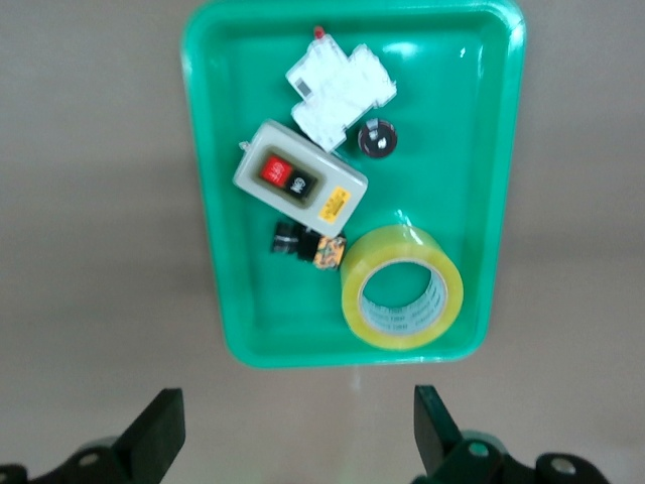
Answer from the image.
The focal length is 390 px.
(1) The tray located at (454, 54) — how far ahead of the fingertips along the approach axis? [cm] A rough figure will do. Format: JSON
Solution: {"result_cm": 17}
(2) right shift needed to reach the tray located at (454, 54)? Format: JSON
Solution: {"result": true}
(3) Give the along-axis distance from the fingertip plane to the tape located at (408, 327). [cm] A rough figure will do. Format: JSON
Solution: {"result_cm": 21}
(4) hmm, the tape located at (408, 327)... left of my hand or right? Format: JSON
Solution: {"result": "right"}
